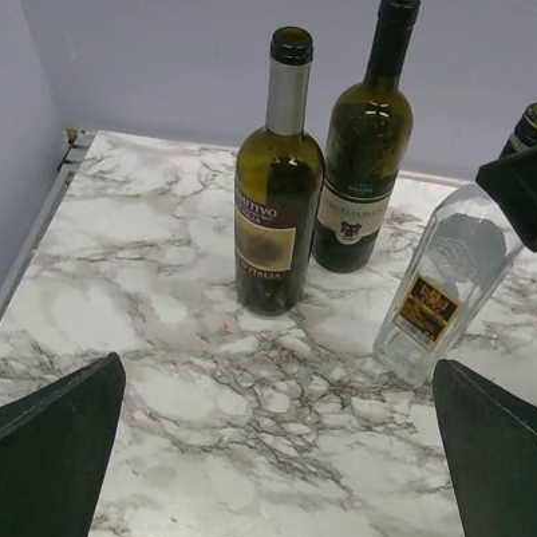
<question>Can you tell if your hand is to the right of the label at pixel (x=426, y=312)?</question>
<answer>nope</answer>
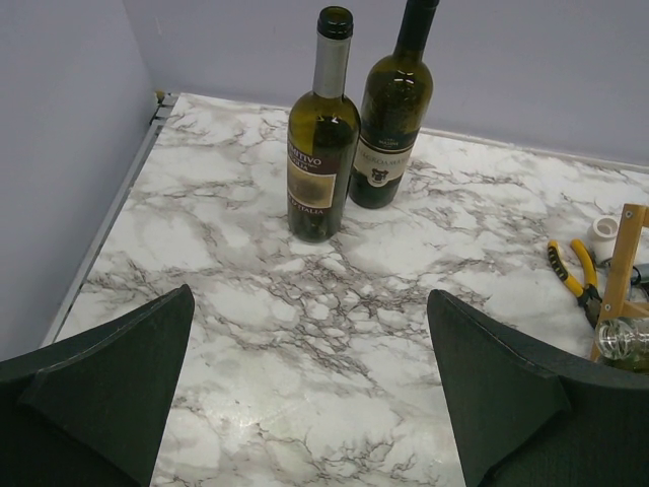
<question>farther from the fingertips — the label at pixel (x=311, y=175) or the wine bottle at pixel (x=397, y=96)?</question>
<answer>the wine bottle</answer>
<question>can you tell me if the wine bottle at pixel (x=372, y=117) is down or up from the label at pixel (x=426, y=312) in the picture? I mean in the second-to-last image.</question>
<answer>up</answer>
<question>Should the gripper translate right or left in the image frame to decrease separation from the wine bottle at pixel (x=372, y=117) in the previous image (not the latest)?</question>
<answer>right</answer>
